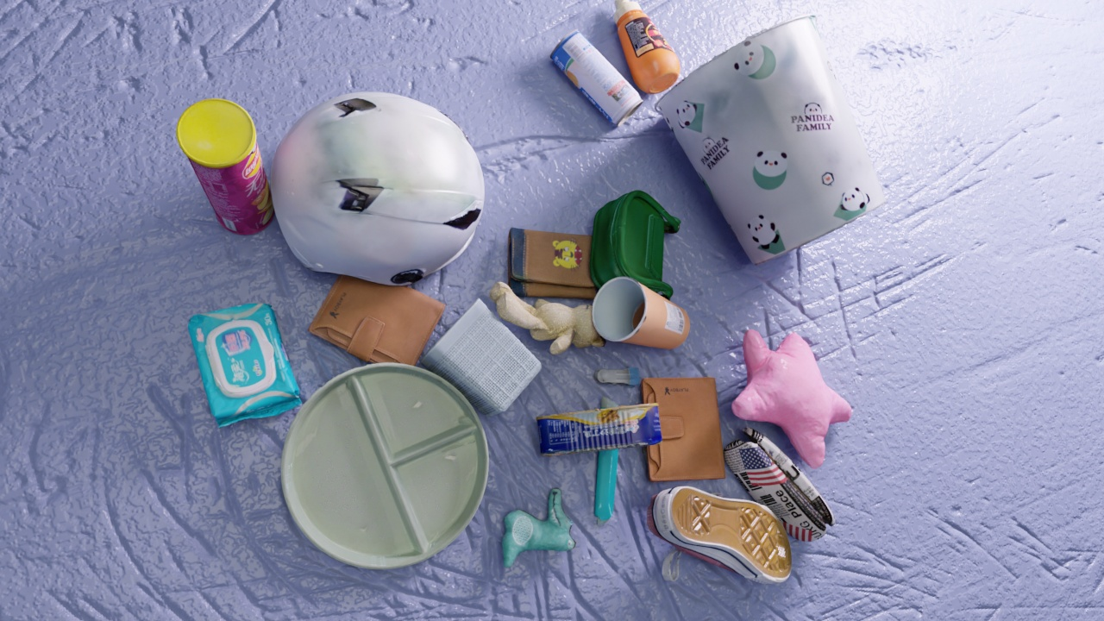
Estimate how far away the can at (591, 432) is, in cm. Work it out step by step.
Opposite edges: (539, 436), (660, 422)
Physical size ≈ 14.6 cm
Apparent size = √((660 − 539)² + (436 − 422)²) = 122 px
Focal length ≈ 790 px
Depth = focal length × physical size ÷ apparent size = 790 × 14.6 ÷ 122 = 94.5 cm
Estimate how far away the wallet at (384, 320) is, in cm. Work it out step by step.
Opposite edges: (327, 295), (426, 344)
Physical size ≈ 13.2 cm
Apparent size = √((426 − 327)² + (344 − 295)²) = 110 px
Depth = focal length × physical size ÷ apparent size = 790 × 13.2 ÷ 110 = 94.8 cm
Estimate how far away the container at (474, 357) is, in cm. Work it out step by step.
Opposite edges: (448, 329), (519, 396)
Physical size ≈ 11.5 cm
Apparent size = √((519 − 448)² + (396 − 329)²) = 98 px
Depth = focal length × physical size ÷ apparent size = 790 × 11.5 ÷ 98 = 92.7 cm
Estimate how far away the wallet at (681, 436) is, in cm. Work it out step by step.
Opposite edges: (683, 378), (683, 480)
Physical size ≈ 13.1 cm
Apparent size = 480 − 378 = 102 px
Depth = focal length × physical size ÷ apparent size = 790 × 13.1 ÷ 102 = 101.5 cm
